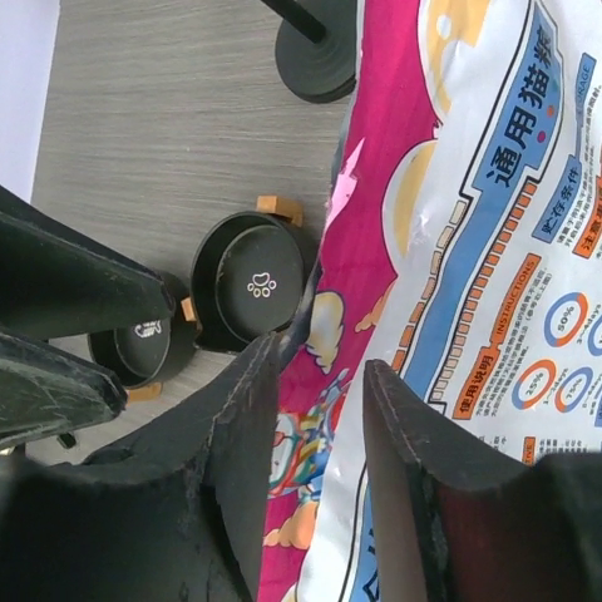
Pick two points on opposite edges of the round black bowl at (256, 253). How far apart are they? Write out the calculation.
Real size ≈ 13.1 cm
Edge pixels: (221, 350), (270, 216)
Apparent size = √((270 − 221)² + (350 − 216)²) = 143 px
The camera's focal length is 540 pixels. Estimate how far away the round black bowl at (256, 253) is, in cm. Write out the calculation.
Distance from the camera = focal length × real size ÷ apparent size = 540 × 13.1 ÷ 143 = 49.5 cm
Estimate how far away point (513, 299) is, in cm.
20.1
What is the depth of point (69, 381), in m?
0.121
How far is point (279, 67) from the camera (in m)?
0.518
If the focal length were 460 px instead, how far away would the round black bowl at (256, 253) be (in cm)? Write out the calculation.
Distance from the camera = focal length × real size ÷ apparent size = 460 × 13.1 ÷ 143 = 42.1 cm
